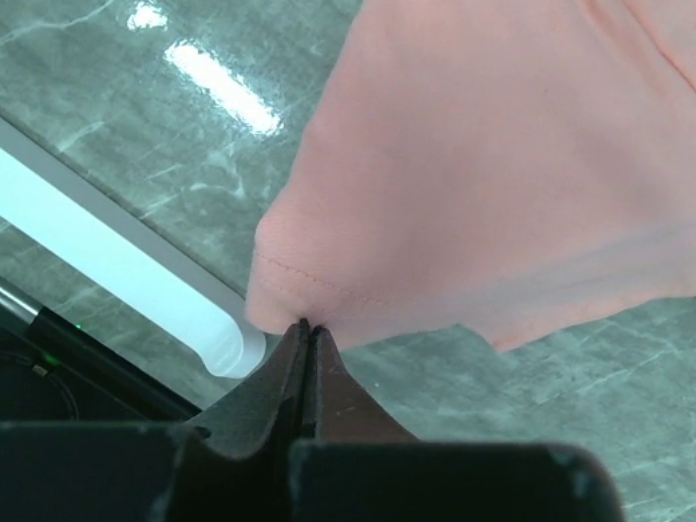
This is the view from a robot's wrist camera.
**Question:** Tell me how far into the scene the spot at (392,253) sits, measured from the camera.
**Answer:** 23.0 cm

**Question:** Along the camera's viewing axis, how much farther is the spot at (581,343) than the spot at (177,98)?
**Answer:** 4.7 cm

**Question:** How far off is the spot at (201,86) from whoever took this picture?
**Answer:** 21.6 cm

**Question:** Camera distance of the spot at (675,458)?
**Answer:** 29.8 cm

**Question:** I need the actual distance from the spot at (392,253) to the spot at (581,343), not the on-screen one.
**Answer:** 11.4 cm

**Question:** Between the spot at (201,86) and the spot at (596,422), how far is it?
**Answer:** 26.4 cm

